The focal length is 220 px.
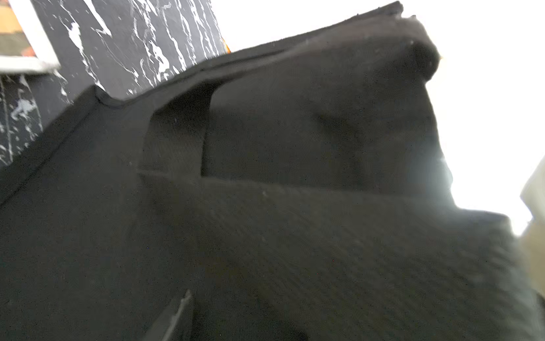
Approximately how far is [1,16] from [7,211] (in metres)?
0.134

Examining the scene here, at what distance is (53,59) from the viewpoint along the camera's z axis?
0.169 meters

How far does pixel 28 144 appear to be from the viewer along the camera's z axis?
16.7 cm

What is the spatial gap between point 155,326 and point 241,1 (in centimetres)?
68.0

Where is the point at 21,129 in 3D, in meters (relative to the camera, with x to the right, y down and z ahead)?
(-0.213, -0.032, 0.166)

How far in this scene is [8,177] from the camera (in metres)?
0.147

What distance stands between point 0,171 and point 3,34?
0.314ft

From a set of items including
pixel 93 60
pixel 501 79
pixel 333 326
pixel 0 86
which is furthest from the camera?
pixel 501 79

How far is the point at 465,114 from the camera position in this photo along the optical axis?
509 millimetres

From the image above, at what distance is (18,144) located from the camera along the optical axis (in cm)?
16.3

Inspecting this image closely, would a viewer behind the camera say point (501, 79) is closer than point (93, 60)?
No

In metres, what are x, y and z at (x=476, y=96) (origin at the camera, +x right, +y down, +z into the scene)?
(0.410, -0.139, 0.496)

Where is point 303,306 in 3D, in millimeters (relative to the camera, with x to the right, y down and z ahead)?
(9, 41, 72)

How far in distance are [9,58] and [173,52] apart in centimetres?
25.1

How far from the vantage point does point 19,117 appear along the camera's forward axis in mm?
166

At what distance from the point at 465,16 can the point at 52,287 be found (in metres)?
0.694

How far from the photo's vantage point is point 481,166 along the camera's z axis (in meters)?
0.526

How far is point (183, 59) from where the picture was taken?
1.278 feet

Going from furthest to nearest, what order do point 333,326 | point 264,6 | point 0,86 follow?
point 264,6
point 0,86
point 333,326

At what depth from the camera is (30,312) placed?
0.366ft

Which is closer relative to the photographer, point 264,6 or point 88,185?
point 88,185

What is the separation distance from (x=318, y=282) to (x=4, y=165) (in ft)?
0.795

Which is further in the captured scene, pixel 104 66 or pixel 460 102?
pixel 460 102
